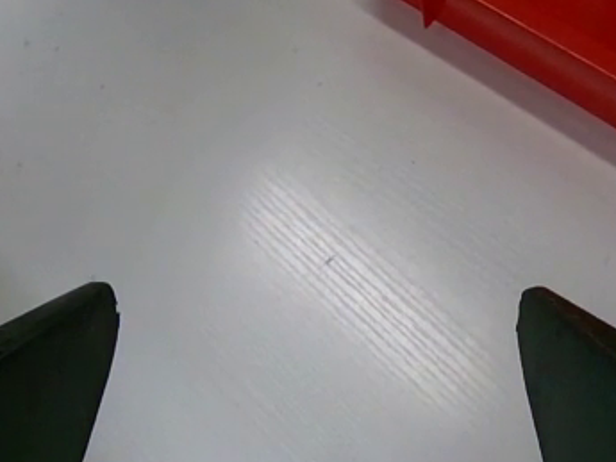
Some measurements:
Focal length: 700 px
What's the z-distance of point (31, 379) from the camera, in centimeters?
It's roughly 11.3 centimeters from the lens.
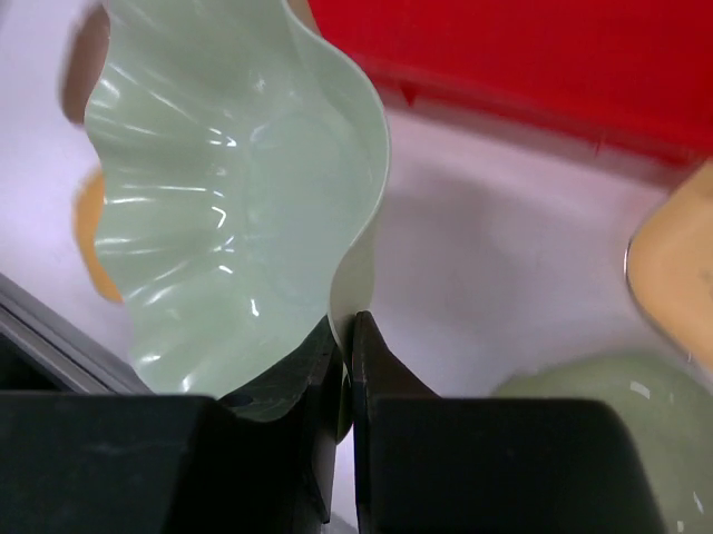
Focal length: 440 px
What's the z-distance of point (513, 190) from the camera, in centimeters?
It's roughly 32.8 centimeters from the lens.
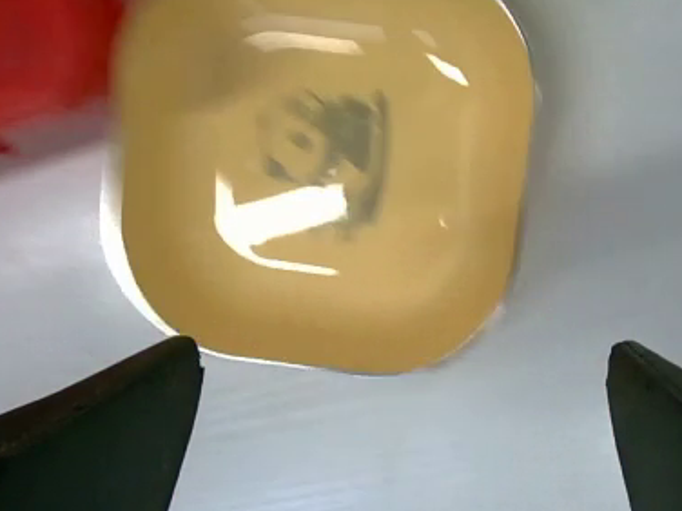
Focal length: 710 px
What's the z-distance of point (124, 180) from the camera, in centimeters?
It's roughly 26.4 centimeters from the lens.
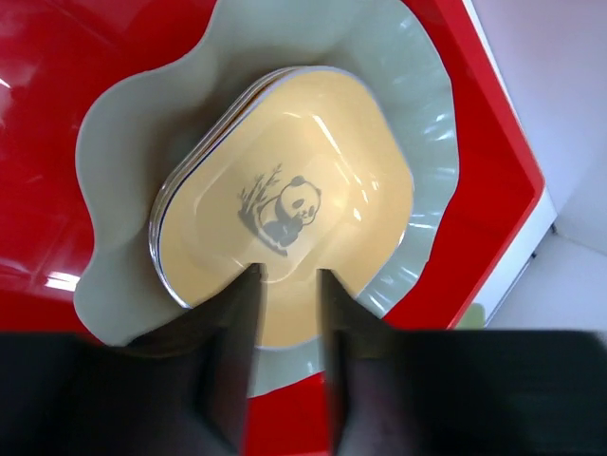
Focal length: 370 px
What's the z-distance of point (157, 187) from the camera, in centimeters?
It's roughly 15.6 centimeters from the lens.
